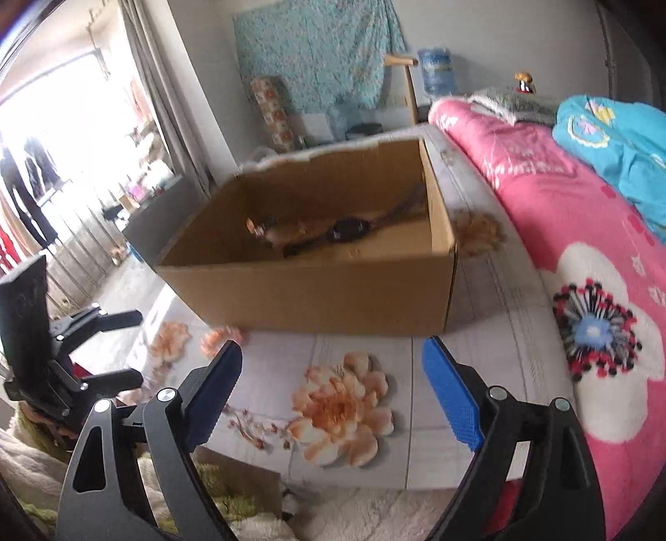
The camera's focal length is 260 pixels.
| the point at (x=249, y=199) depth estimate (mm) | 403 |
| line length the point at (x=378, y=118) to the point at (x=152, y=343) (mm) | 2110 |
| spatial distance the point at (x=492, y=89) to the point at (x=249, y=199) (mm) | 813 |
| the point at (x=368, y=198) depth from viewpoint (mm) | 371 |
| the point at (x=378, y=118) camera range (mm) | 1768 |
